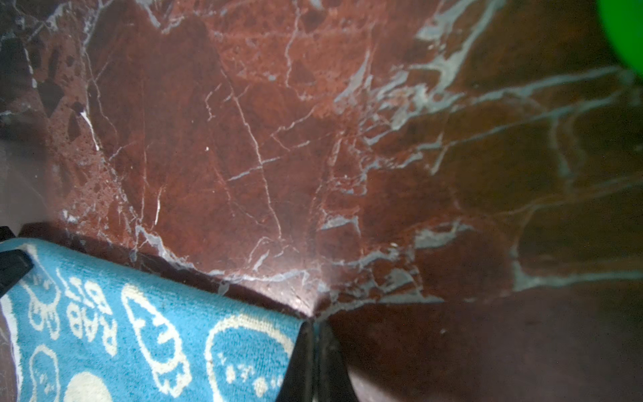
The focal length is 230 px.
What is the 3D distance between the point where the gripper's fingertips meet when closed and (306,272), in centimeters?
2.2

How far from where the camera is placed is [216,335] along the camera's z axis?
110mm

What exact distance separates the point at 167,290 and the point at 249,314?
5.2cm

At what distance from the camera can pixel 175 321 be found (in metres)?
0.118

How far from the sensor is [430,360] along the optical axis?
83mm

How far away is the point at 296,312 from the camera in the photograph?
0.101 meters

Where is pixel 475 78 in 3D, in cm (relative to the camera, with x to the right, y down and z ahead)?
(5.2, -3.7, 7.2)

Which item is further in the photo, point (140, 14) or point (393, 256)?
point (140, 14)

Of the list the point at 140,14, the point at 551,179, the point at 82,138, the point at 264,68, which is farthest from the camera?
the point at 82,138

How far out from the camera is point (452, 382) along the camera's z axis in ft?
0.266

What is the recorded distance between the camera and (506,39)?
0.068 m

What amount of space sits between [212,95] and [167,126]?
0.108ft

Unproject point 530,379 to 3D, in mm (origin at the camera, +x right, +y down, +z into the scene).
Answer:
(70, 54, 73)

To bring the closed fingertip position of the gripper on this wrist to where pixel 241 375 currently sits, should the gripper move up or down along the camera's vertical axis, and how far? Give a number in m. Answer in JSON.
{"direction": "down", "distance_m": 0.025}

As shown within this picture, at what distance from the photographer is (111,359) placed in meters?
0.144

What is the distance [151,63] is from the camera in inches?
4.71

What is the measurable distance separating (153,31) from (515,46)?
15.7 cm

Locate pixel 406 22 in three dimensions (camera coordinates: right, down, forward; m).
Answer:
(0.032, -0.057, 0.077)

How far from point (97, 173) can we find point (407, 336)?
193 millimetres

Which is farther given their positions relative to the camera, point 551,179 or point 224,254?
point 224,254

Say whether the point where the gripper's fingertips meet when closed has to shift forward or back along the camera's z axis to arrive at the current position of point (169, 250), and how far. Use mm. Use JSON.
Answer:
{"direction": "forward", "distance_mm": 32}

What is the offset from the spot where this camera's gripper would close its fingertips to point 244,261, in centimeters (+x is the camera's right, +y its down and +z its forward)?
(-3.2, -2.4, 1.5)

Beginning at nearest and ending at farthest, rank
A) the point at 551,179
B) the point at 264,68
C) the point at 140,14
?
the point at 551,179 < the point at 264,68 < the point at 140,14

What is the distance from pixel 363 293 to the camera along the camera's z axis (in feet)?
0.295

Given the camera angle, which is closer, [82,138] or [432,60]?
[432,60]
